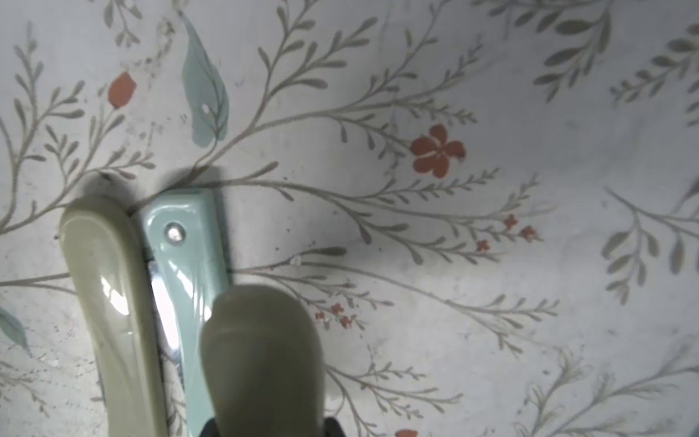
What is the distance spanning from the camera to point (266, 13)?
0.098 meters

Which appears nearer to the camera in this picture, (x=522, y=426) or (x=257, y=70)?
(x=257, y=70)

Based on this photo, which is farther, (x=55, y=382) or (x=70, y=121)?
(x=55, y=382)

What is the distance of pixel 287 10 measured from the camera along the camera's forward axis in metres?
0.098

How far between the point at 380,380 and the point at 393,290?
0.035 metres

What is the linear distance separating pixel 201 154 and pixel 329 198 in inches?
1.60

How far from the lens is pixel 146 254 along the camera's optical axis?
0.110m

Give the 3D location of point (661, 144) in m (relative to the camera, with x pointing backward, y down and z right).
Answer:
(-0.125, -0.019, 0.085)

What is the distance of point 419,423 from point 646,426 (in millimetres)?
83

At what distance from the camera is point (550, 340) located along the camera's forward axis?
0.469 feet

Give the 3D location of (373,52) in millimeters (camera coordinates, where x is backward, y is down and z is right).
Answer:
(-105, -42, 5)

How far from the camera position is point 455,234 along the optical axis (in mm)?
125

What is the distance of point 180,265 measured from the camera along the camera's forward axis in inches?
4.16

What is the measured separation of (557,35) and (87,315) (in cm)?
15.5

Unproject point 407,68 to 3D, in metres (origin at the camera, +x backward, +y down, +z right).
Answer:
(-0.108, -0.038, 0.014)

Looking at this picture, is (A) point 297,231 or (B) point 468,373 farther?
(B) point 468,373

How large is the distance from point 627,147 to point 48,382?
0.208 meters

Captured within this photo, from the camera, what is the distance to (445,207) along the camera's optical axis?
122mm

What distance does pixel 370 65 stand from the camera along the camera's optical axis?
4.17 inches

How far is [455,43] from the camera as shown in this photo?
10.8cm

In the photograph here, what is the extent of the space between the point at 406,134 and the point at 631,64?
0.059 m

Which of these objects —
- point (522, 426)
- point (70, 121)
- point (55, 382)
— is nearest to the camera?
point (70, 121)

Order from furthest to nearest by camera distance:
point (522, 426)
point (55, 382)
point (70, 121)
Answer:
point (522, 426) → point (55, 382) → point (70, 121)
